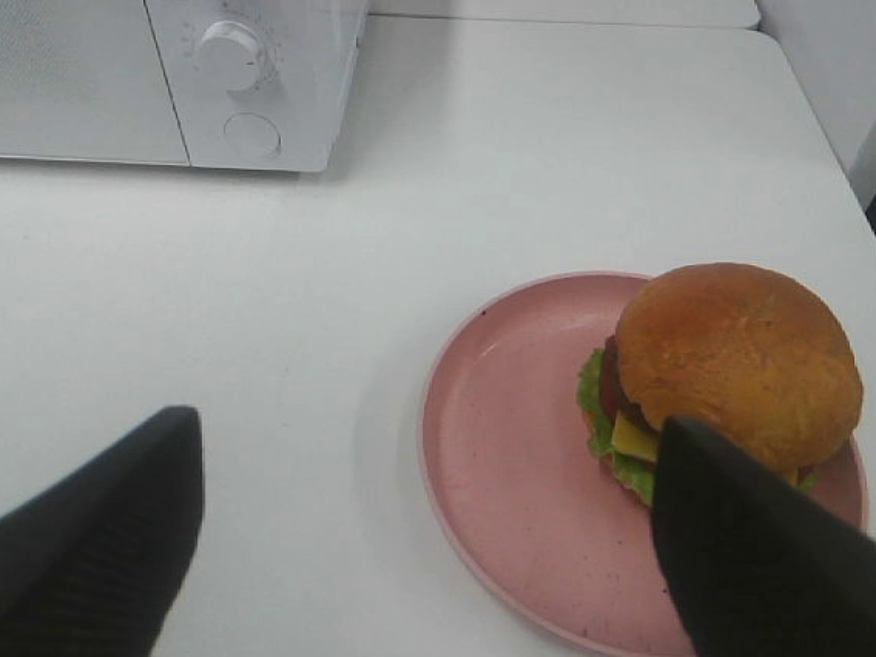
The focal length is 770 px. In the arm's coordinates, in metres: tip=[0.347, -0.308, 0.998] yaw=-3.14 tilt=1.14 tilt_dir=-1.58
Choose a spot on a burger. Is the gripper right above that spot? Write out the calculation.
Burger: pixel (737, 357)
Spot straight below the gripper: below the picture
Offset right in the picture: about 0.128 m
Offset up in the picture: about 0.128 m
Picture right, in the arm's axes = (cos(yaw), sin(yaw)) = (cos(-3.14), sin(-3.14)) = (-1.000, -0.002)
Picture up, in the arm's axes = (-sin(yaw), cos(yaw)) = (0.002, -1.000)
Move = offset right * picture right + offset up * picture up = 0.128 * (-1.000, -0.002) + 0.128 * (0.002, -1.000) = (-0.128, -0.128) m
Target = tip + move = (0.347, -0.308) + (-0.128, -0.128) = (0.219, -0.436) m
Distance to move = sqrt((-0.128)^2 + (-0.128)^2) = 0.181 m
Lined up (within 0.02 m)? 0.181 >= 0.02, so no
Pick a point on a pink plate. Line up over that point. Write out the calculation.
Pink plate: pixel (506, 417)
Spot straight below the gripper: below the picture
Offset right in the picture: about 0.047 m
Offset up in the picture: about 0.158 m
Picture right, in the arm's axes = (cos(yaw), sin(yaw)) = (cos(-3.14), sin(-3.14)) = (-1.000, -0.002)
Picture up, in the arm's axes = (-sin(yaw), cos(yaw)) = (0.002, -1.000)
Move = offset right * picture right + offset up * picture up = 0.047 * (-1.000, -0.002) + 0.158 * (0.002, -1.000) = (-0.047, -0.158) m
Target = tip + move = (0.347, -0.308) + (-0.047, -0.158) = (0.300, -0.466) m
Distance to move = sqrt((-0.047)^2 + (-0.158)^2) = 0.165 m
Lined up before moving (within 0.02 m)? 0.165 >= 0.02, so no
